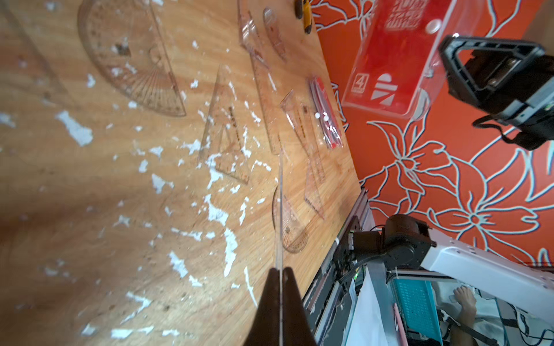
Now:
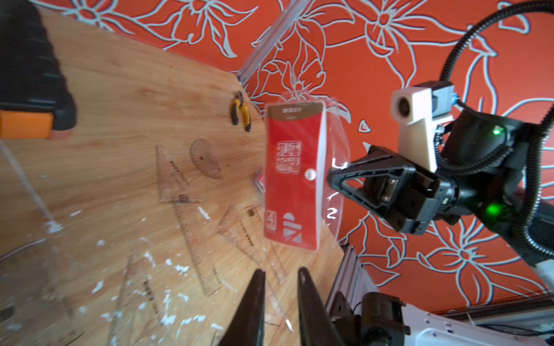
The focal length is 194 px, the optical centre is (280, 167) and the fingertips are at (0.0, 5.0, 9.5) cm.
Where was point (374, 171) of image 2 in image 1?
[499, 44]
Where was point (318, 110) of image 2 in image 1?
out of view
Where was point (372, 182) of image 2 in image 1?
[485, 62]
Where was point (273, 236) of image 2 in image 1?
[357, 100]
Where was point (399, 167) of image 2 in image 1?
[530, 44]
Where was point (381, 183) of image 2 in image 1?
[496, 64]
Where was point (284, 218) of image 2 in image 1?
[377, 80]
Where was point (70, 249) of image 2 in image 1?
[170, 30]
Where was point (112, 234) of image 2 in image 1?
[203, 44]
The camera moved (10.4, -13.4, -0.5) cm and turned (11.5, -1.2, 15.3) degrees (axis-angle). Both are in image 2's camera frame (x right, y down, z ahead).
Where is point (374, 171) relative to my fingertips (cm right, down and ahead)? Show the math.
Match in image 1: (499, 44)
Lens distortion: small
Without the rotation = (499, 44) rotated by (-11.5, 1.2, -15.3) degrees = (449, 44)
Disparity in y = 44 - 171 = -127 px
Pixels from centre = 44 - 167 = -123 px
Depth = (focal length * move down - pixels from centre * move ahead) / disparity = (194 * (-13.4) - (-123) * (-0.5)) / (-127) = (-2599.6 - 61.5) / (-127) = -2661.1 / (-127) = 21.0 cm
Right of the camera = (x - centre x) * depth / focal length = (374 - 280) * 21.0 / 194 = 10.2 cm
Down from the camera = (y - centre y) * depth / focal length = (171 - 167) * 21.0 / 194 = 0.4 cm
From the fingertips = (right, down, depth) - fingertips = (10.2, 0.4, 21.0) - (0.0, 5.0, 9.5) = (10.2, -4.6, 11.5) cm
If I closed now, would that point be between the fingertips? no
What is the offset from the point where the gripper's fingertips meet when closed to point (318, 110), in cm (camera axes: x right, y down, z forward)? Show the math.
Match in image 1: out of view, so can't triangulate
Depth ≈ 20.8 cm
Right of the camera ≈ 4.1 cm
Down from the camera ≈ -5.7 cm
From the fingertips = (right, down, depth) - fingertips = (4.1, -5.7, 20.8) - (0.0, 5.0, 9.5) = (4.1, -10.7, 11.3) cm
If I closed now, would that point be between the fingertips? no
